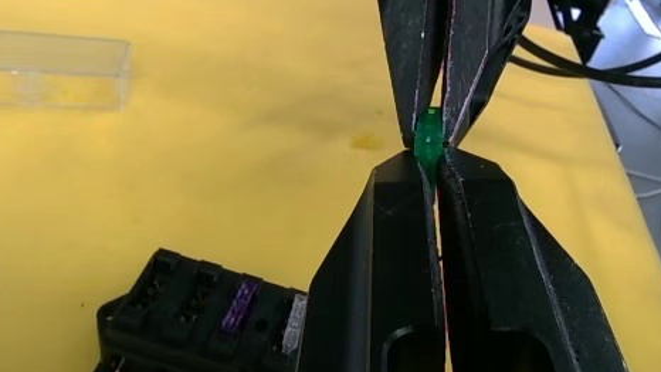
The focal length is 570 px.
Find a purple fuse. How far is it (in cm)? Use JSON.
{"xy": [240, 305], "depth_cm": 17.8}
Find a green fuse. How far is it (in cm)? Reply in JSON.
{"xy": [429, 134], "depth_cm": 9.2}
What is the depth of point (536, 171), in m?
0.332
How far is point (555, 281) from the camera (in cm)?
6.6
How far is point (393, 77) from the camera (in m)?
0.101
